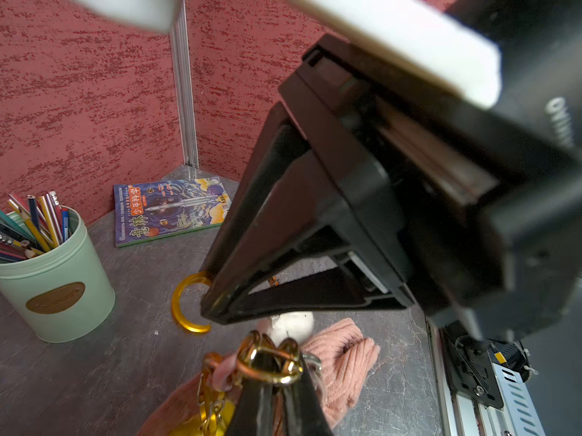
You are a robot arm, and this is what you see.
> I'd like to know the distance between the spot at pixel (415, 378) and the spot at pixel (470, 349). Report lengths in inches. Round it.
Around 4 in, point to point.
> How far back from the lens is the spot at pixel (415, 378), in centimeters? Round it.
It's roughly 39 cm from the lens.
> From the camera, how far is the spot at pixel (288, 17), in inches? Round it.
It's about 22 in away.
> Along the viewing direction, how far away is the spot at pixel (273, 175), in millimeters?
It's 96 mm away.
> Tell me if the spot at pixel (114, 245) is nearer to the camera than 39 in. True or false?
True.
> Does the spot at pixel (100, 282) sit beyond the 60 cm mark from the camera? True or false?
False.
